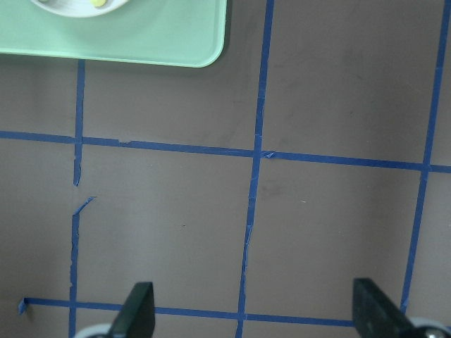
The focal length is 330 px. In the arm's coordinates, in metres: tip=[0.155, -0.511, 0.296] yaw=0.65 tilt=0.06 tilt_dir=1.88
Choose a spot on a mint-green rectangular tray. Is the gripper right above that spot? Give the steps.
Mint-green rectangular tray: at (157, 32)
Where the gripper would land: (233, 201)
Error right in the picture ≈ -0.096 m
Error up in the picture ≈ 0.226 m
Picture right, in the arm's axes = (cos(yaw), sin(yaw)) = (cos(0.65), sin(0.65)) = (0.796, 0.605)
Picture up, in the arm's axes = (-sin(yaw), cos(yaw)) = (-0.605, 0.796)
Move = error right × picture right + error up × picture up = -0.096 × (0.796, 0.605) + 0.226 × (-0.605, 0.796) = (-0.213, 0.122) m
Target = tip + move = (0.155, -0.511) + (-0.213, 0.122) = (-0.058, -0.389) m
Length of the move = √((-0.213)² + 0.122²) = 0.245 m
Lined up (within 0.02 m)? 0.245 ≥ 0.02, so no
